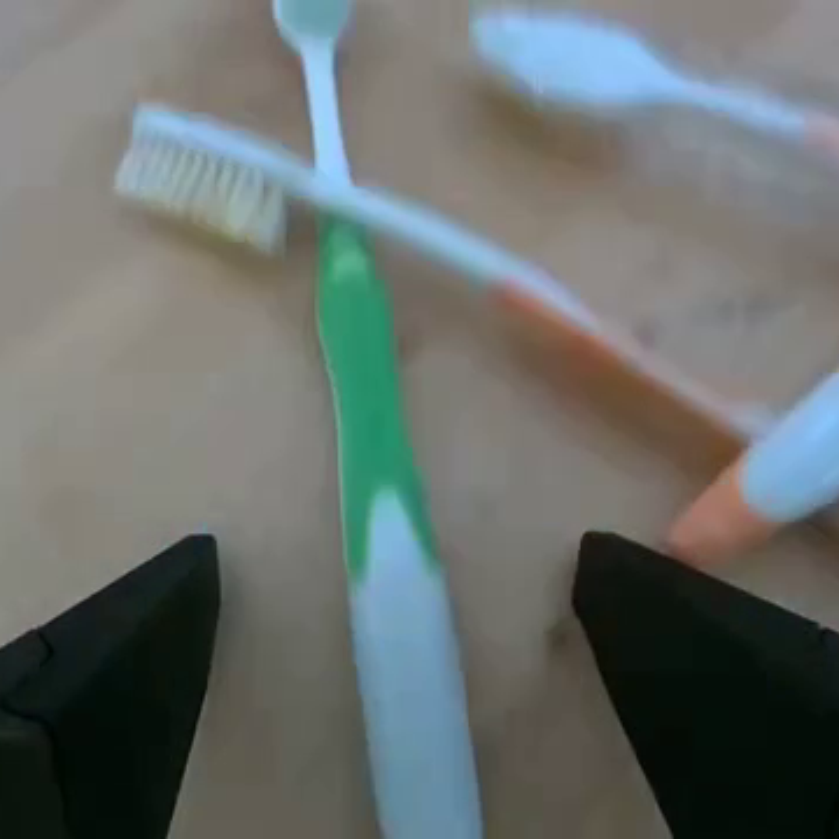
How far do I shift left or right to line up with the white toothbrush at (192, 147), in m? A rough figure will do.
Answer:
left 0.03 metres
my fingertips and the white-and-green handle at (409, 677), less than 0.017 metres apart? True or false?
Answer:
false
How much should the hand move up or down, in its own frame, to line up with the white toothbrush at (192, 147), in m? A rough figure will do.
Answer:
up 0.06 metres
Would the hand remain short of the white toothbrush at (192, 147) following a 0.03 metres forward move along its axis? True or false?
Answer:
false
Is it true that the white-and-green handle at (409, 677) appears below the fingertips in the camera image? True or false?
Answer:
true
